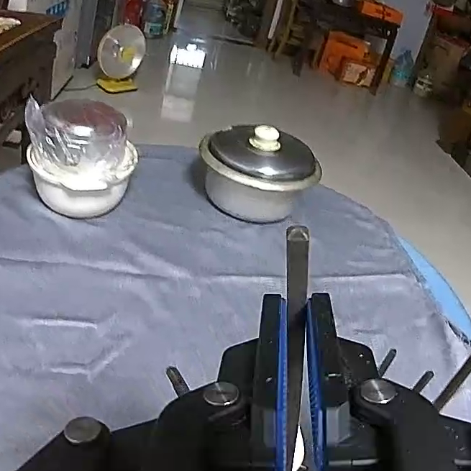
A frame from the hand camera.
(1) If the metal pot @ [259, 168] stays put, does the grey cloth @ [43, 321] need a nudge closer to the camera or farther from the camera to meet it?
Solution: Farther
(2) With respect to the picture, does the metal pot @ [259, 168] head down or up to reach the grey cloth @ [43, 321]?
Solution: Down
(3) Please say which way the grey cloth @ [43, 321] must be moved horizontally for it to be centred in this photo.
Solution: Right
(4) Keeping the metal pot @ [259, 168] where it is, which way must the grey cloth @ [43, 321] be moved to reach it, right or left?
Solution: Right
(5) Which direction, right or left, would a robot push the white bowl @ [71, 194] to get it to the metal pot @ [259, 168]?
Solution: Right
